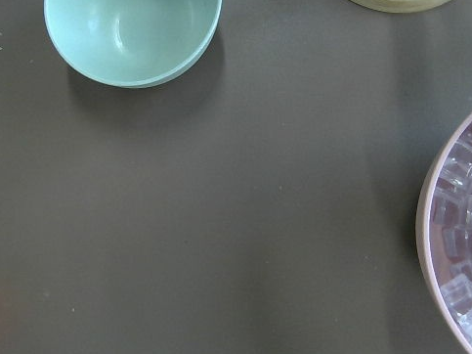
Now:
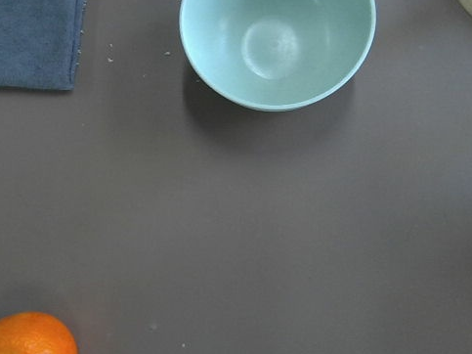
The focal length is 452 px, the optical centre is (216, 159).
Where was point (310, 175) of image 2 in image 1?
[185, 146]
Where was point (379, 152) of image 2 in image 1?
[247, 121]
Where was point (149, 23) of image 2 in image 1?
[34, 11]
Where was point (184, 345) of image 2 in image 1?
[73, 310]
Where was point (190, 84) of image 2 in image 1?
hidden
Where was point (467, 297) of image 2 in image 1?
[328, 251]
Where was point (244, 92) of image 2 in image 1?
[116, 71]
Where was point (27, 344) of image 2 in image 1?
out of view
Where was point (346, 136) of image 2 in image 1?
[217, 108]
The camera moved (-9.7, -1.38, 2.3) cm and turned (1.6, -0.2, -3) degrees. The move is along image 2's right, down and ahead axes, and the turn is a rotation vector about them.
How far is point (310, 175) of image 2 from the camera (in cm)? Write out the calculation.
Same point in image 1: (185, 146)
Lens distortion: small
Corrected for the turn = (185, 146) rotated by (-1.6, 0.2, 3) degrees = (187, 157)
Parallax in x = 187 − 310 = -123 px
Pixels from centre = 187 − 216 = -29 px
Depth = (focal length × move right − pixels from centre × move ahead) ÷ parallax = (452 × (-9.7) − (-29) × 2.3) ÷ (-123) = (-4384.4 − (-66.7)) ÷ (-123) = -4317.7 ÷ (-123) = 35.1 cm
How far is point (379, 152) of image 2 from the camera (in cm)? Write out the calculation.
Same point in image 1: (247, 121)
Lens distortion: small
Corrected for the turn = (247, 121) rotated by (-1.6, 0.2, 3) degrees = (250, 135)
Parallax in x = 250 − 379 = -129 px
Pixels from centre = 250 − 216 = 34 px
Depth = (focal length × move right − pixels from centre × move ahead) ÷ parallax = (452 × (-9.7) − 34 × 2.3) ÷ (-129) = (-4384.4 − 78.2) ÷ (-129) = -4462.6 ÷ (-129) = 34.6 cm
